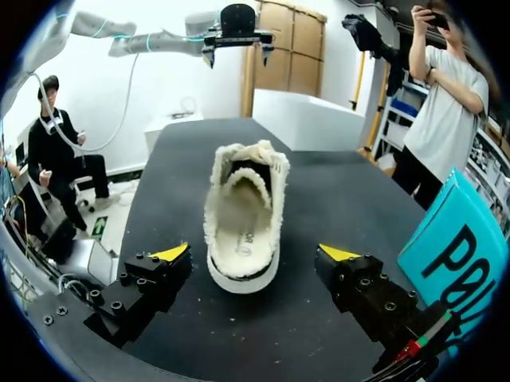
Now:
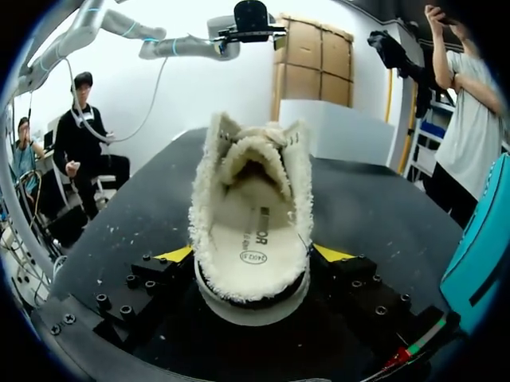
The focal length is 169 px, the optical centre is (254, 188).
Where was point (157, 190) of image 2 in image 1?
[168, 205]
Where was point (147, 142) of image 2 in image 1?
[119, 136]
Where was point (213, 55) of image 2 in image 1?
[189, 51]
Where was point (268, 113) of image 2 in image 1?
[238, 96]
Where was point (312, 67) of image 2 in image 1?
[283, 47]
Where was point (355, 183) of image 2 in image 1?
[327, 175]
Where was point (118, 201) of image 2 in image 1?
[136, 222]
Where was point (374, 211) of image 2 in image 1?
[344, 201]
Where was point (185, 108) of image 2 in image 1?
[154, 97]
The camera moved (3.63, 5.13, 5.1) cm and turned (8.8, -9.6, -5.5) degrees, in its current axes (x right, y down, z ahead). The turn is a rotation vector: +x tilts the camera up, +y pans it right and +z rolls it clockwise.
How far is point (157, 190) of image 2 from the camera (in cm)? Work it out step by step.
In image 1: (168, 205)
Lens distortion: too large to triangulate
Depth: about 20.7 cm
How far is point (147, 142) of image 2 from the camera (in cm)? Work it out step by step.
In image 1: (119, 136)
Lens distortion: too large to triangulate
Depth: about 145.7 cm
